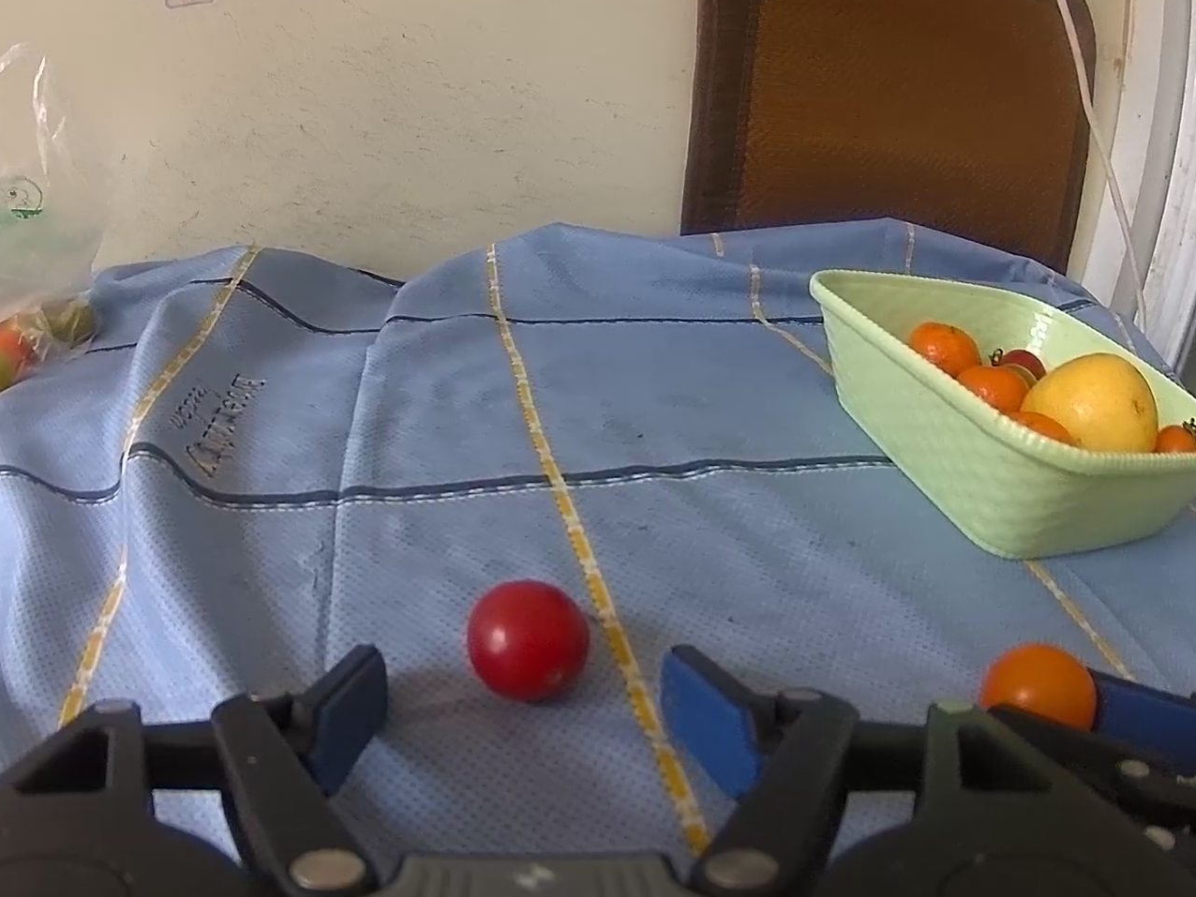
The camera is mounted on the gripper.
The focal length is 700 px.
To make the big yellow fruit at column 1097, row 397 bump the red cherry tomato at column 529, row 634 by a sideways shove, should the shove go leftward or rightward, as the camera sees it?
Leftward.
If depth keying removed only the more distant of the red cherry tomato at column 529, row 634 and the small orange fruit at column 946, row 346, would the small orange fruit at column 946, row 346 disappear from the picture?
Yes.
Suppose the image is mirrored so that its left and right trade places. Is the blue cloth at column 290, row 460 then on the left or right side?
Right.
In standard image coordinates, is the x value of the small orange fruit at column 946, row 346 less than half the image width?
No.
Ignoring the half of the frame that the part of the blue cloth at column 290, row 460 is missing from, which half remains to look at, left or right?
Left.
